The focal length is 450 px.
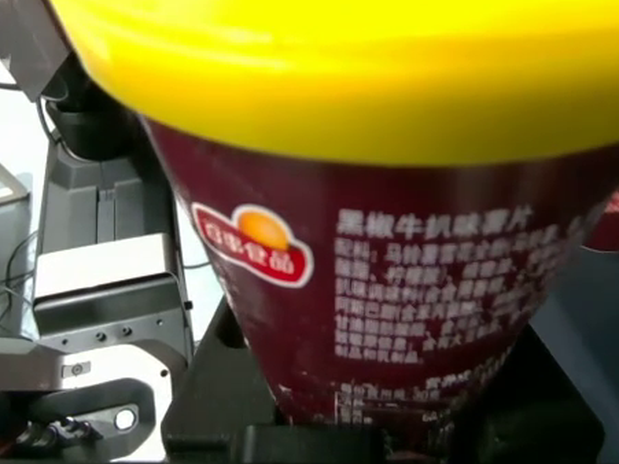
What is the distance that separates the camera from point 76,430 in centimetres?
38.9

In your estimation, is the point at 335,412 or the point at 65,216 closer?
the point at 335,412

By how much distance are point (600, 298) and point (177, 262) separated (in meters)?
0.383

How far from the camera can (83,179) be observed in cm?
52.7

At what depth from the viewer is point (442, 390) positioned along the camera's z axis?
0.216 feet

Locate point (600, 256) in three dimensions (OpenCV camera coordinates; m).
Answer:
(0.198, 0.016, 0.302)

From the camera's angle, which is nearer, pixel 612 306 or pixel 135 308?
pixel 612 306

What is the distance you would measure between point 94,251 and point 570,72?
20.02 inches

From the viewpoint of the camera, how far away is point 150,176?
0.531 meters

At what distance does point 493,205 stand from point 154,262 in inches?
18.31

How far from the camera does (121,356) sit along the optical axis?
1.410 feet

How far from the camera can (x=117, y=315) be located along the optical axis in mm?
463

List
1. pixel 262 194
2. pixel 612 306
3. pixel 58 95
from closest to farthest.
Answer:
pixel 262 194, pixel 612 306, pixel 58 95

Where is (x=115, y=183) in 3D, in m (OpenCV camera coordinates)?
(-0.226, -0.057, 0.525)

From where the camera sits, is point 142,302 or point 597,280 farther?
point 142,302

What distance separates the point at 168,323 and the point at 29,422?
14.0cm

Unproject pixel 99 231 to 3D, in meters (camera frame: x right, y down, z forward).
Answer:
(-0.229, -0.001, 0.491)

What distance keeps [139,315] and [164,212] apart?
116mm

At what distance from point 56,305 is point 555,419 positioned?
476 mm

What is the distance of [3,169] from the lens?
1.638m

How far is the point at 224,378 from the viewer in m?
0.081

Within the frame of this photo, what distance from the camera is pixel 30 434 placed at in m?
0.369

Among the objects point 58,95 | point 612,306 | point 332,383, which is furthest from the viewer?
point 58,95
